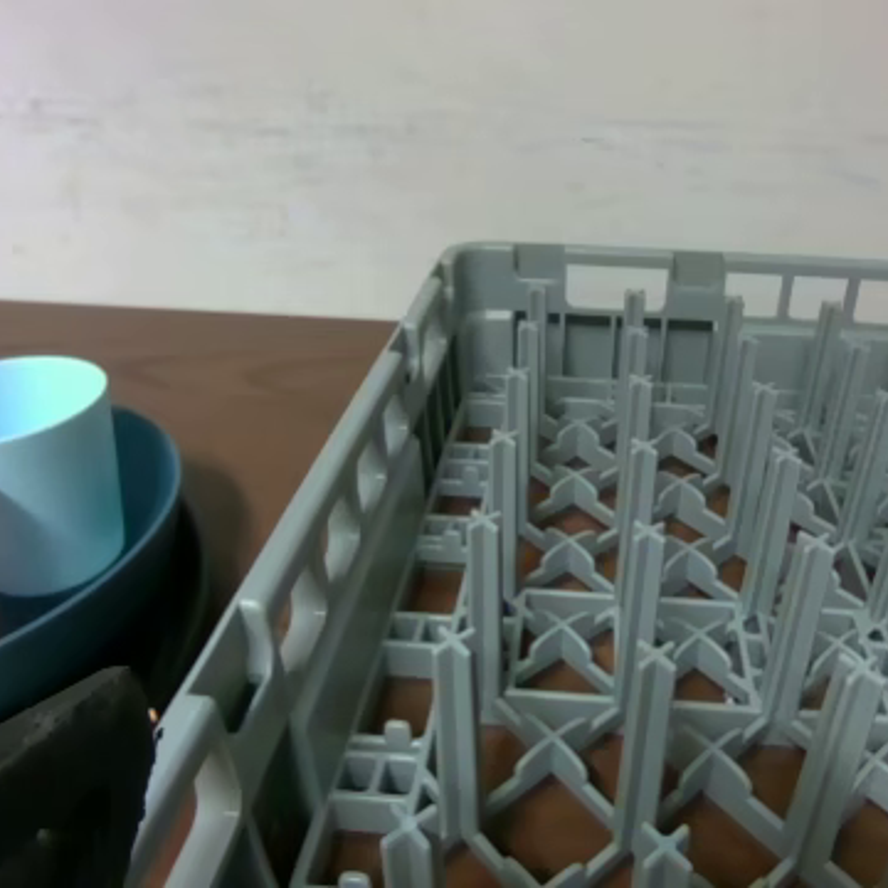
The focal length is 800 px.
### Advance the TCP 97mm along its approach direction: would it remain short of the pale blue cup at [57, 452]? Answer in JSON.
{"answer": true}

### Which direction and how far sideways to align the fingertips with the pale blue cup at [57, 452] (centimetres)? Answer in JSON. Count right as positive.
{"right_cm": -19.8}

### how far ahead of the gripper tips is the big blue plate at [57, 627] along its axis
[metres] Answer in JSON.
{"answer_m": 0.148}

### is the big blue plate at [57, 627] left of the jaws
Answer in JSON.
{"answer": true}

